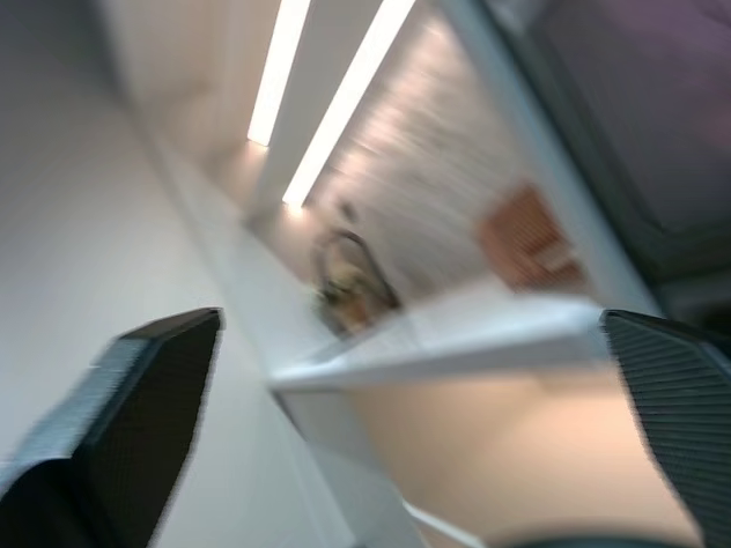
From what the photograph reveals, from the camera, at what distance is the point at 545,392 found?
1192 millimetres

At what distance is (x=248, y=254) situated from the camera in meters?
1.821

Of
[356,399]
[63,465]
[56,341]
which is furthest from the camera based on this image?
[56,341]

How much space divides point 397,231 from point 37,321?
1306 millimetres

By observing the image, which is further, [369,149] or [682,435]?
[369,149]

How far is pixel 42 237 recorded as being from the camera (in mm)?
1651

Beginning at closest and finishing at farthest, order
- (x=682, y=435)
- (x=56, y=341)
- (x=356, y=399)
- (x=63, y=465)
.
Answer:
1. (x=63, y=465)
2. (x=682, y=435)
3. (x=356, y=399)
4. (x=56, y=341)

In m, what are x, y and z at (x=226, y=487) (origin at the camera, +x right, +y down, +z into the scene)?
(-0.520, 0.798, 1.670)

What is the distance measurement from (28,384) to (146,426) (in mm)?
1875

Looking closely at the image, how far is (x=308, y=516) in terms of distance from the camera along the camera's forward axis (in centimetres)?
174.4

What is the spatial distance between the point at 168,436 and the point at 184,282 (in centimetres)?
179.0

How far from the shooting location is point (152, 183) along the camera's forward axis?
1805 mm

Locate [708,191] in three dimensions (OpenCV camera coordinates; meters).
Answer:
(0.223, -0.054, 0.293)

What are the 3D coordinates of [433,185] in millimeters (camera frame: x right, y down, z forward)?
(185, -241, 1242)

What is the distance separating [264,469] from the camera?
5.657 feet

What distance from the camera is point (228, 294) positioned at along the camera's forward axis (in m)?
1.776

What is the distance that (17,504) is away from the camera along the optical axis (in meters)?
0.056

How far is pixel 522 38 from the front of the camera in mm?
358

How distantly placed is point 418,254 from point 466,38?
104.9 centimetres

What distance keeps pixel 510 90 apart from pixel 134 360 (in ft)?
1.238

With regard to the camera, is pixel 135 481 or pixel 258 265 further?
pixel 258 265

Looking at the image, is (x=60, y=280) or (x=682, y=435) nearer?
(x=682, y=435)

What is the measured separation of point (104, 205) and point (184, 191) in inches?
11.78
